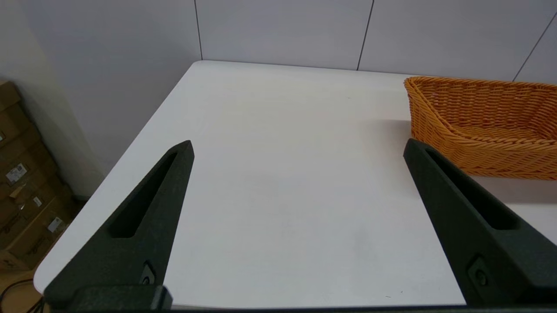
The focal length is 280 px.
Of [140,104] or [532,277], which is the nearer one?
[532,277]

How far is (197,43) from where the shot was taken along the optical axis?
697 mm

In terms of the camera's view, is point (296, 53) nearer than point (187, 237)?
No

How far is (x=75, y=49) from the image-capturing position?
0.707 metres

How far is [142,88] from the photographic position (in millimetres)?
780

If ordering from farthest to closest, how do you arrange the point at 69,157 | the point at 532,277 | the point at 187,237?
the point at 69,157 → the point at 187,237 → the point at 532,277

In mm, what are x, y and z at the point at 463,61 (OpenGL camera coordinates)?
(477, 262, -733)

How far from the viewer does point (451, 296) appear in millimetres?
289

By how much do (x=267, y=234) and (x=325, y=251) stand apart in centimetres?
6.9

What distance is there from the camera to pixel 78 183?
3.462 ft

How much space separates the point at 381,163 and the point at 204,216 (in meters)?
0.287

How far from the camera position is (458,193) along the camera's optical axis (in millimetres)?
87

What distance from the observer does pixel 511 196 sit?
1.322 ft

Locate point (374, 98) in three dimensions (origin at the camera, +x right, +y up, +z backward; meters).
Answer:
(0.206, 0.138, -0.629)

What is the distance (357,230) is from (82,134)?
936 millimetres

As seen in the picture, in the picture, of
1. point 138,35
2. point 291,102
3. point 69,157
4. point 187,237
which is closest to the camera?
point 187,237

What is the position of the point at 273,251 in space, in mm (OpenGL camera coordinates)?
(-10, -102, -312)

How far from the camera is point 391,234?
1.135 ft

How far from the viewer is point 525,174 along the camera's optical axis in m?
0.425

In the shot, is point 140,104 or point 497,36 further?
point 140,104

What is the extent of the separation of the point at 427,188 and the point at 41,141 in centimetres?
122.2

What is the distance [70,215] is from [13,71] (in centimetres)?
61.4

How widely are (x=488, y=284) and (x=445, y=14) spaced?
0.771m
